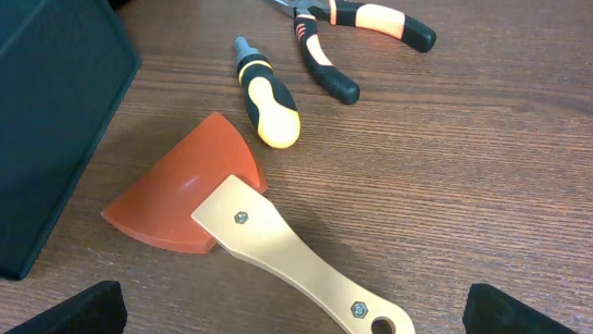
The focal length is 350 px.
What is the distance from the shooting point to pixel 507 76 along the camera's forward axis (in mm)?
246

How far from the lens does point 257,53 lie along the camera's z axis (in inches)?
9.81

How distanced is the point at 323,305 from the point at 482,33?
23.8 cm

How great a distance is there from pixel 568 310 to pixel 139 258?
0.22 m

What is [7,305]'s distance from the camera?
192 millimetres

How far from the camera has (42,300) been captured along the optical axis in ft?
0.63

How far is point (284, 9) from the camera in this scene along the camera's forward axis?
302 millimetres

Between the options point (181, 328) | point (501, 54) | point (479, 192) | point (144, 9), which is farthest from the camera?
point (144, 9)

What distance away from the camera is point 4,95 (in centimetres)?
17.4

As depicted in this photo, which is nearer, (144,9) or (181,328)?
(181,328)

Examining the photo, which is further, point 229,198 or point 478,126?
point 478,126

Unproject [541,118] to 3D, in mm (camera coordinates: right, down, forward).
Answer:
(157, -31, 226)

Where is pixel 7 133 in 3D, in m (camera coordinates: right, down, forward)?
(-0.148, -0.017, 0.178)

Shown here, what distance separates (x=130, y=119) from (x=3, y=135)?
0.09 metres

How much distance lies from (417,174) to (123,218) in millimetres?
176

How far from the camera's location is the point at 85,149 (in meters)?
0.23

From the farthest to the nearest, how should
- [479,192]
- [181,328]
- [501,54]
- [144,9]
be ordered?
[144,9]
[501,54]
[479,192]
[181,328]

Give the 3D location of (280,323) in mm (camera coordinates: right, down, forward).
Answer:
(-8, 79, 175)

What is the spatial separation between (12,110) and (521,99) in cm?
30.1

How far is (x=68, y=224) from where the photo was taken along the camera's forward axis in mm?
216

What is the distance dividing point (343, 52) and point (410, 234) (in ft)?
0.50

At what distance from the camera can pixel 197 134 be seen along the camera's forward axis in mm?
232

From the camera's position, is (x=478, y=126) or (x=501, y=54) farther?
(x=501, y=54)
